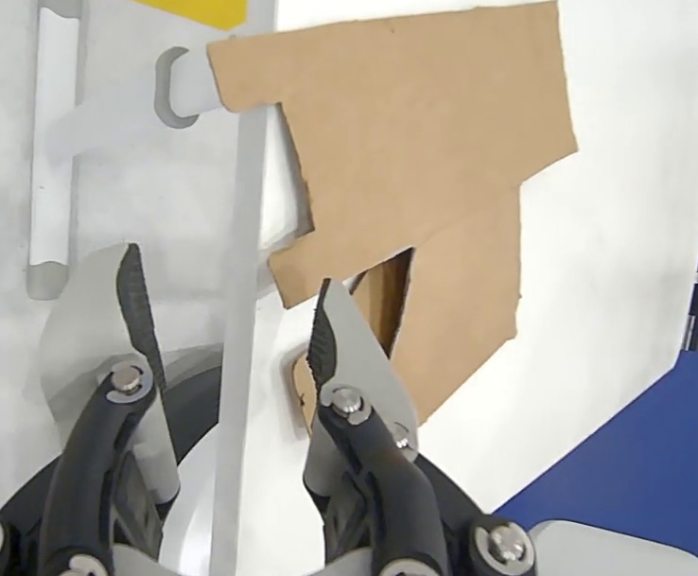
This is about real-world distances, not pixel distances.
A straight line from the spot at pixel (x=304, y=325) to the spot at pixel (x=549, y=525) would be 57.0 cm long.
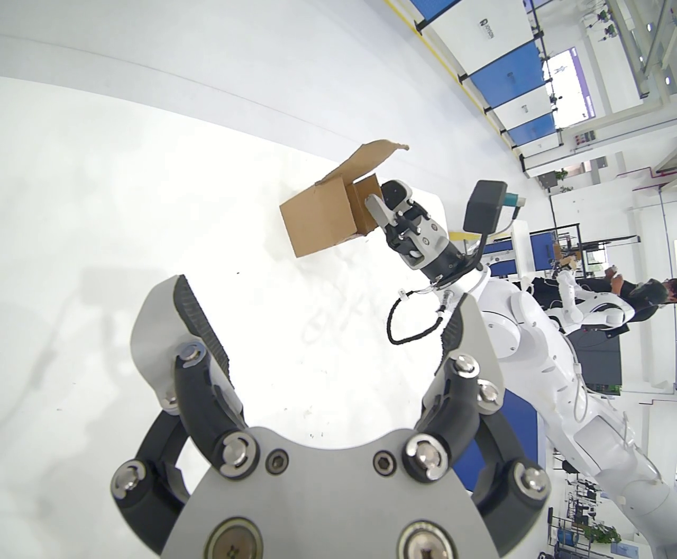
A straight line from the spot at pixel (x=452, y=341) to the spot at pixel (x=529, y=88) would be 589.1 cm long.
